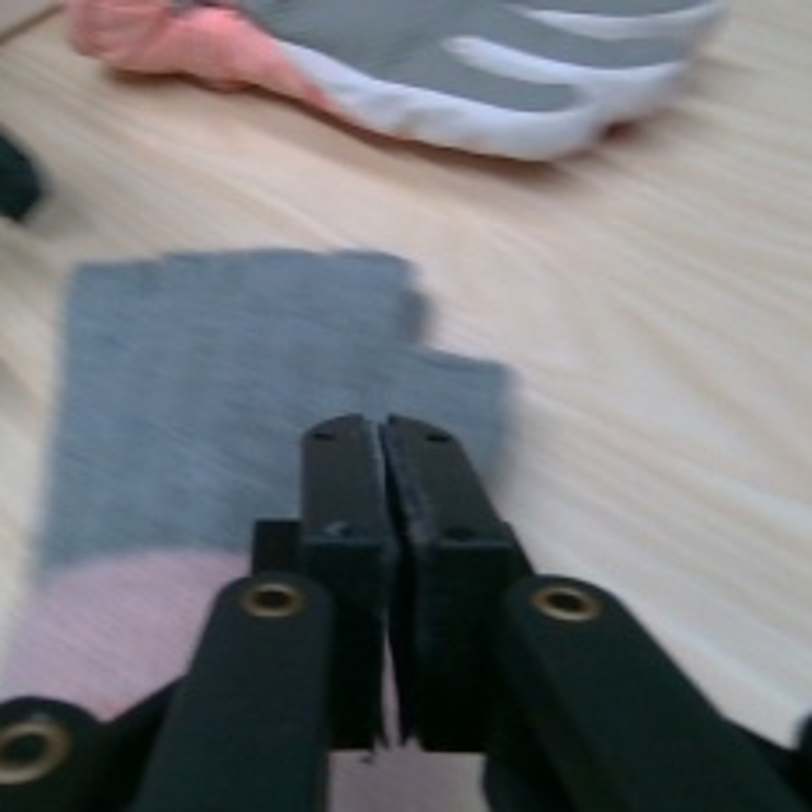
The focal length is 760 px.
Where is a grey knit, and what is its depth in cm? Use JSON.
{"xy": [222, 404], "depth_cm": 19.1}
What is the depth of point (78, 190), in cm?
26.0
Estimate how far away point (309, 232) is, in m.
0.23
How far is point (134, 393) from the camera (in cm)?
19.8
